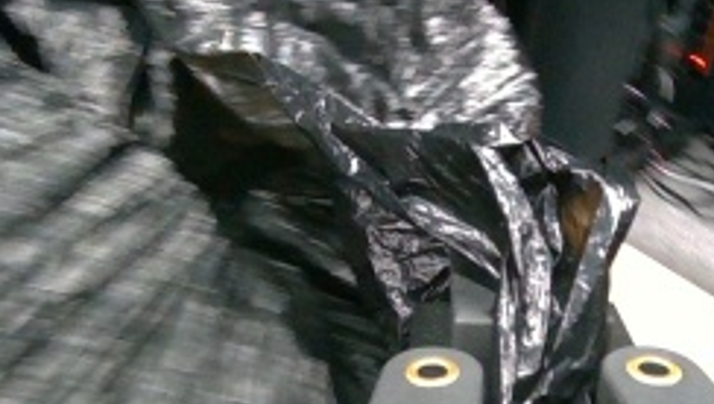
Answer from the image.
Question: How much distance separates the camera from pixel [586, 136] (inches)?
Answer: It's about 67.2 in away.

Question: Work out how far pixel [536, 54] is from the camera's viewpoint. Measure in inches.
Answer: 66.9 in.

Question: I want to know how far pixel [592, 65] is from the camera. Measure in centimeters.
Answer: About 161.8 cm.

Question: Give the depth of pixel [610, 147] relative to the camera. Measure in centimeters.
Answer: The camera is 169.3 cm from pixel [610, 147].

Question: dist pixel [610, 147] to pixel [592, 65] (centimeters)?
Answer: It's about 23.6 cm.

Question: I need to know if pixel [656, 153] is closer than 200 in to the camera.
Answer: yes

